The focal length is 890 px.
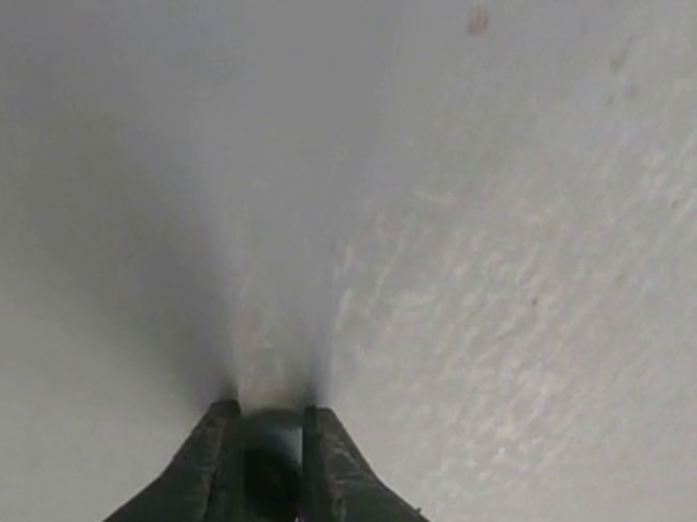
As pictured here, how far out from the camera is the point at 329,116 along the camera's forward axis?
11.0cm

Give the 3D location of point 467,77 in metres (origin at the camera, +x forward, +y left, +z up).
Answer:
(0.109, -0.014, 0.022)

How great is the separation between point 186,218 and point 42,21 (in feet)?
0.106

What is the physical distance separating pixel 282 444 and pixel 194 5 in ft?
0.265

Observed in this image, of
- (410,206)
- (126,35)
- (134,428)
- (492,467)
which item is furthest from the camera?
(492,467)

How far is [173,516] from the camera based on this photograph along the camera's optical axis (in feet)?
0.301

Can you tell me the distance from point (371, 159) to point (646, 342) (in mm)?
63

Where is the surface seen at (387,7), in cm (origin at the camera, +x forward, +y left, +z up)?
(10.1, -0.4, 2.8)

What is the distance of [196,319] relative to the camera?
0.433ft

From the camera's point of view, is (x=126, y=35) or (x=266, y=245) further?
(x=266, y=245)

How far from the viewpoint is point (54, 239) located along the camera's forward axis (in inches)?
4.61

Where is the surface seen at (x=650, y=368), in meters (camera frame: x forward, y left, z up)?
(0.155, -0.051, -0.019)

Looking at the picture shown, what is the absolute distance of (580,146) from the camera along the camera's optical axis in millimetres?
119

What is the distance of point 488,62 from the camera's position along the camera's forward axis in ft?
0.353

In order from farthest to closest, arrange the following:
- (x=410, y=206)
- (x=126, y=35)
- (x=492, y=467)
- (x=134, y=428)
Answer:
(x=492, y=467) → (x=134, y=428) → (x=410, y=206) → (x=126, y=35)

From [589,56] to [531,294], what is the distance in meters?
0.041

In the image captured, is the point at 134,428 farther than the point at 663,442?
No

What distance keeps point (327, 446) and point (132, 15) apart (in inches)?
2.33

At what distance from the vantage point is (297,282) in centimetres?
12.9

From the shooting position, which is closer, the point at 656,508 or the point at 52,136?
the point at 52,136

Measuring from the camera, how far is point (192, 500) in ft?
0.317

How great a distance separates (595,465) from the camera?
0.175 metres

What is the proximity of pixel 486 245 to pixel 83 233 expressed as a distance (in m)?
0.057
